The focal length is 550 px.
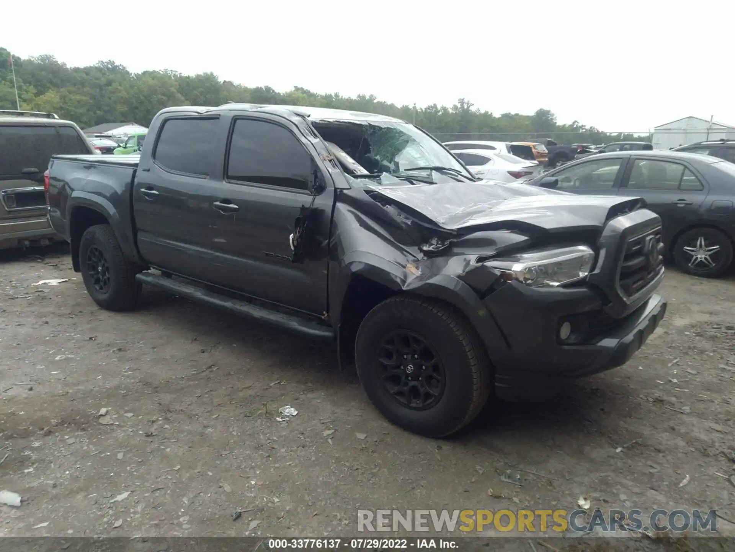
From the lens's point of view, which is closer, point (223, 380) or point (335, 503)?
point (335, 503)

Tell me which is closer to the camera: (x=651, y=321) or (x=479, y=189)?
(x=651, y=321)

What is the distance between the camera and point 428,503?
8.86ft

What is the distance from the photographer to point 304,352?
4582 millimetres

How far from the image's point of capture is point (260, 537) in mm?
2496

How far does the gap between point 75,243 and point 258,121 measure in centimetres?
295

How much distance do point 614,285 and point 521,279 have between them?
51cm

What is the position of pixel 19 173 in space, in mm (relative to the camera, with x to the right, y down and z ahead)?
(-4565, -1338, 7152)

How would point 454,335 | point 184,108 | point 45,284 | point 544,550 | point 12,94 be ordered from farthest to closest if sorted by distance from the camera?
point 12,94, point 45,284, point 184,108, point 454,335, point 544,550

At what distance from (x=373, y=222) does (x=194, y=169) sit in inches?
77.4

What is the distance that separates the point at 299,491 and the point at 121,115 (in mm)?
57187

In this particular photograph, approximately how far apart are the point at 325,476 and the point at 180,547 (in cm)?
79

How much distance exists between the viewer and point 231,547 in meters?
2.43

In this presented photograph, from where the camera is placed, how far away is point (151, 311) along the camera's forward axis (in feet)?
18.5

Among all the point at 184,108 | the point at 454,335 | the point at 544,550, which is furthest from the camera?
the point at 184,108

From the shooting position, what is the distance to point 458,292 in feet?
9.48

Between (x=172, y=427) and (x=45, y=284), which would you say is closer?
(x=172, y=427)

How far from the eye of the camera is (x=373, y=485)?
2.85 m

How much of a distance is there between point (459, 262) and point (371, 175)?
3.90 feet

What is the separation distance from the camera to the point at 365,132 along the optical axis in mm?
4191

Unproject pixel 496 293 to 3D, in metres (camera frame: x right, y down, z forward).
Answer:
(0.66, 0.09, 2.81)

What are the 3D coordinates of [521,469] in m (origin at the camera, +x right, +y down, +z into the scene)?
(0.84, 1.05, 2.96)

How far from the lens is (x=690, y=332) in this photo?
4875 mm
